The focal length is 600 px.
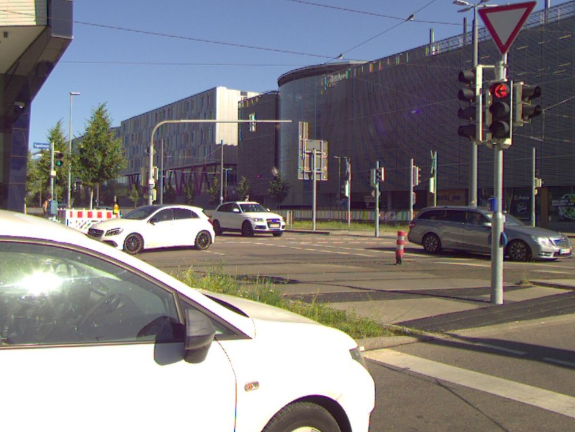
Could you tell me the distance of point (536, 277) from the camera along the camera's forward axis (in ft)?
38.7

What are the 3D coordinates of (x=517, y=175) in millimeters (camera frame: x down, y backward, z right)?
(-4511, -73060, 25836)

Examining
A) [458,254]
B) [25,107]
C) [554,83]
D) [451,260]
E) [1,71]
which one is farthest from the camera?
[554,83]

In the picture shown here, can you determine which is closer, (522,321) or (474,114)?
(522,321)

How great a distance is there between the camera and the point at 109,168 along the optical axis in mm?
34625

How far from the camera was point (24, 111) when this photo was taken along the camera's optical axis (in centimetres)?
2962

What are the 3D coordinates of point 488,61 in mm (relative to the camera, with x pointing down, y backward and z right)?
(-2260, -9596, 2996)

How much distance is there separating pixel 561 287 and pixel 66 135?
34418 millimetres

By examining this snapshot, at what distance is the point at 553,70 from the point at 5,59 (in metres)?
59.2

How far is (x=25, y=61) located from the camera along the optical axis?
3009cm

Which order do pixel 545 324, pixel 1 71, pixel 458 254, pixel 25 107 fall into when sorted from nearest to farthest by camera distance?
pixel 545 324
pixel 458 254
pixel 25 107
pixel 1 71

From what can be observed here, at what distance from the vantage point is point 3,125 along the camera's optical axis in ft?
102

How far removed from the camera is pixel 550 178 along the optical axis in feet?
230

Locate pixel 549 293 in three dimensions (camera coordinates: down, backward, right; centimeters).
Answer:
(116, -1014, 403)

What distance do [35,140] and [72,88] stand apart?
19.1 metres

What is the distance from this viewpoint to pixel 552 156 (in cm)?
6962

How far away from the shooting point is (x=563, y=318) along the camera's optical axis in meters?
8.19

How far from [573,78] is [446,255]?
2435 inches

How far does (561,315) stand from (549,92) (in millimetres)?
67513

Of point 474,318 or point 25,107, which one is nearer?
point 474,318

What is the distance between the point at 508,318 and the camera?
26.4 ft

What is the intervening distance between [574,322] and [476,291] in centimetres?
211
